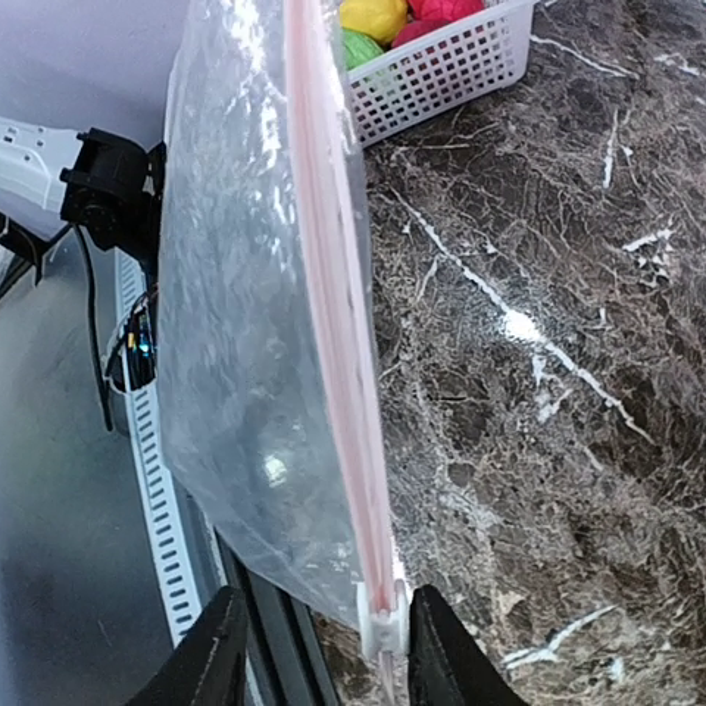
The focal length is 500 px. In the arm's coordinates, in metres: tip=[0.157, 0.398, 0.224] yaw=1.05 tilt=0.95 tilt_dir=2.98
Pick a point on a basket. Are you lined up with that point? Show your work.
Basket: at (472, 58)
Going straight down, the gripper lands at: (489, 573)
Offset right in the image ≈ 0.055 m (as if seen from straight overhead; perspective puts the point's pixel left of the landing spot)
Offset up in the image ≈ 0.361 m
Image right, in the arm's axes = (cos(yaw), sin(yaw)) = (cos(1.05), sin(1.05)) = (0.498, 0.867)
Image up, in the arm's axes = (-sin(yaw), cos(yaw)) = (-0.867, 0.498)
Move = offset right × image right + offset up × image up = 0.055 × (0.498, 0.867) + 0.361 × (-0.867, 0.498) = (-0.286, 0.227) m
Target = tip + move = (0.157, 0.398) + (-0.286, 0.227) = (-0.129, 0.625) m
Length of the move = √((-0.286)² + 0.227²) = 0.365 m
Lined up (within 0.02 m)? 0.365 ≥ 0.02, so no
